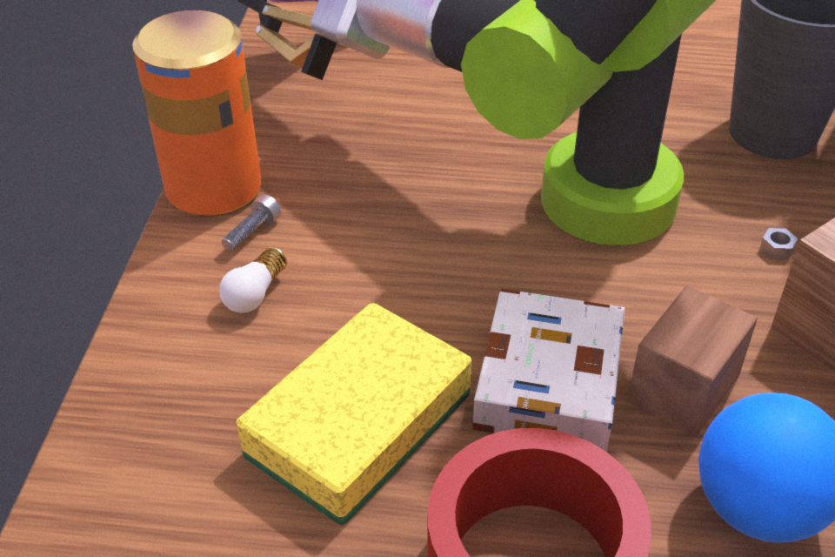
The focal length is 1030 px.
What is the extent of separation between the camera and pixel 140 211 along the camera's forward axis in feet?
6.03

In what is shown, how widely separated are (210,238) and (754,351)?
0.35 metres

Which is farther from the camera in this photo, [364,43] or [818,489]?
[364,43]

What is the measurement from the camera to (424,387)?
54.5cm

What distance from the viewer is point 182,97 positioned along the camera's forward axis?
0.62 m

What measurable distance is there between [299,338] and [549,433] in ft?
0.59

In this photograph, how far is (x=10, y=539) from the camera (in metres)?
0.52

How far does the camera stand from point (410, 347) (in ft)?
1.86

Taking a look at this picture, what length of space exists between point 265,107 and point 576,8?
0.31 metres

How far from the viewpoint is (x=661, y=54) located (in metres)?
0.59

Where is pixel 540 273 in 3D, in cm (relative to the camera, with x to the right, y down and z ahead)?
(7.8, -0.3, 65.3)

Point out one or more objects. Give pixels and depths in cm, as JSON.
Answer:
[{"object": "block", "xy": [691, 359], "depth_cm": 53.5}, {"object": "bulb", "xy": [251, 281], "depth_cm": 61.4}]

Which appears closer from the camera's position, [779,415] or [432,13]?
[779,415]

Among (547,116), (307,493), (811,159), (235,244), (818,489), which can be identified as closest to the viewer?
(818,489)

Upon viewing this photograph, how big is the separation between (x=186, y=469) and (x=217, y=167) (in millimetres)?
210

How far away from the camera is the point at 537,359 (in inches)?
22.24

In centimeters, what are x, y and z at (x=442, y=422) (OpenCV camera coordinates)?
(1.4, 7.9, 56.5)

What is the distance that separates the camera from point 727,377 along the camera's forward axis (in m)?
0.56
